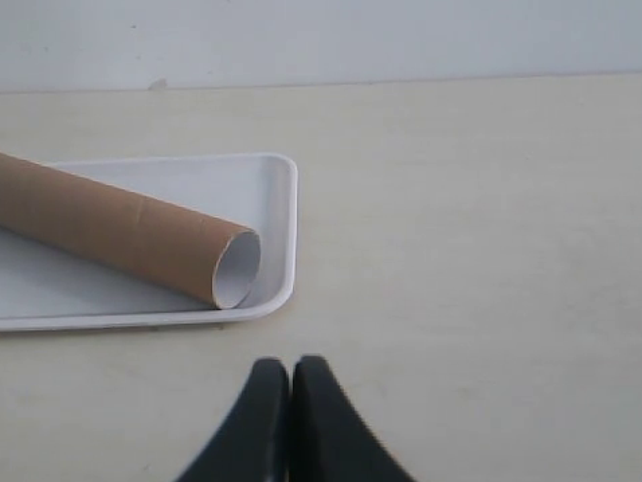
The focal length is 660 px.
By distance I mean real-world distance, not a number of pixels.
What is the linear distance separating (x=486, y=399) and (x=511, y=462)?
0.121 ft

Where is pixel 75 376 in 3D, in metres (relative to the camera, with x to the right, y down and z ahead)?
(-0.137, 0.076, 0.367)

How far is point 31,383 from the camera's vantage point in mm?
365

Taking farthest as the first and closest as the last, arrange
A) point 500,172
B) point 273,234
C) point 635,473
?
point 500,172 > point 273,234 > point 635,473

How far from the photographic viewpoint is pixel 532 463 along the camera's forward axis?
30.6 cm

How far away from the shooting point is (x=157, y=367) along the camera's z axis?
36.9 centimetres

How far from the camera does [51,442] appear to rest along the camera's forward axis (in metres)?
0.331

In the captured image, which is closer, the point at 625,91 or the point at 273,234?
the point at 273,234

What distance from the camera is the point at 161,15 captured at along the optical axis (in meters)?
0.649

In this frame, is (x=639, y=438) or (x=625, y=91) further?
(x=625, y=91)

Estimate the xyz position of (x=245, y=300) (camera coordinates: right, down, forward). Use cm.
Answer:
(-4.7, 3.7, 40.8)

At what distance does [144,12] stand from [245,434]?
636 mm

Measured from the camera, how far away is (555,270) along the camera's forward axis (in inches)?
16.36

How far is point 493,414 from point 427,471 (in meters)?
0.047

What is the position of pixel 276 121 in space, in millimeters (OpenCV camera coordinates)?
(-42, -113, 620)

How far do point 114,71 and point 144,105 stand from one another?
58 millimetres

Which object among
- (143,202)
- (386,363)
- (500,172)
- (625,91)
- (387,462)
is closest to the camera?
(387,462)

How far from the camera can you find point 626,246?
431 mm

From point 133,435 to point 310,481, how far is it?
274 millimetres

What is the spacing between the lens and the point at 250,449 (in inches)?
3.34

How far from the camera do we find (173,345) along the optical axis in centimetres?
38.2

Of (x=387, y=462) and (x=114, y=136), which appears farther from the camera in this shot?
(x=114, y=136)

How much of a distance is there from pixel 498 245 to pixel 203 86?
0.387 meters
